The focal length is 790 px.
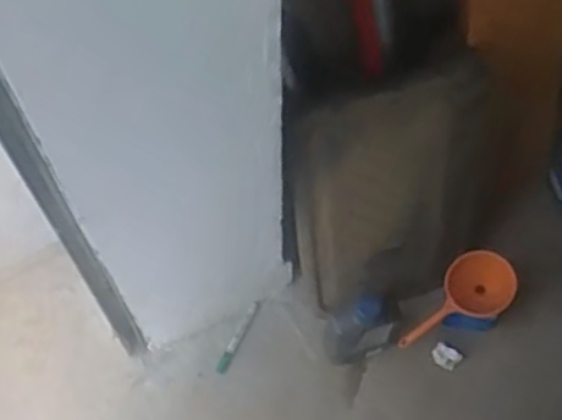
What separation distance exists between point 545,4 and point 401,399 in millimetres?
681

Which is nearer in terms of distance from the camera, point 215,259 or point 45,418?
point 215,259

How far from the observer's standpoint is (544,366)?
1334mm

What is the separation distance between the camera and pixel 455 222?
1.295 meters

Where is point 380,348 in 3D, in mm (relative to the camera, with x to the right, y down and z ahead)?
(175, 244, 1392)

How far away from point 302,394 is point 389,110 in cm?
52.8

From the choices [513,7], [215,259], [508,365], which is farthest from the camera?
[508,365]

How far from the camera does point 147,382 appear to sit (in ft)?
4.504

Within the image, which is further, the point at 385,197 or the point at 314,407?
the point at 314,407

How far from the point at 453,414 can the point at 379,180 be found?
0.449 m

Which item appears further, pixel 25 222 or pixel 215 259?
pixel 25 222

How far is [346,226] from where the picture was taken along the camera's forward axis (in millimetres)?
1238

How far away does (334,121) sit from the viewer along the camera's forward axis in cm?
113.9

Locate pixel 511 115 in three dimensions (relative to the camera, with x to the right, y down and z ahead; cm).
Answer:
(34.3, -14.0, 120.8)

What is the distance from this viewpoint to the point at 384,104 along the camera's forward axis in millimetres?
1134

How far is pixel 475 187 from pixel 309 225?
27.2 centimetres

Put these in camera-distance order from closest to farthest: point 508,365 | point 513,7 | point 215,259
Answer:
point 513,7 → point 215,259 → point 508,365

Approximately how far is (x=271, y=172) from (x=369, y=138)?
0.593ft

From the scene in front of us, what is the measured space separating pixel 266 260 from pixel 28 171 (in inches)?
21.11

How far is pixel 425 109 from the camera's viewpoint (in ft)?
3.774

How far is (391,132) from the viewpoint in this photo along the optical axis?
1.163 meters

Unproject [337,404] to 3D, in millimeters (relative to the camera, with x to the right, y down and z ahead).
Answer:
(99, 341, 1371)

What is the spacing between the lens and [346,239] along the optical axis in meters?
1.251
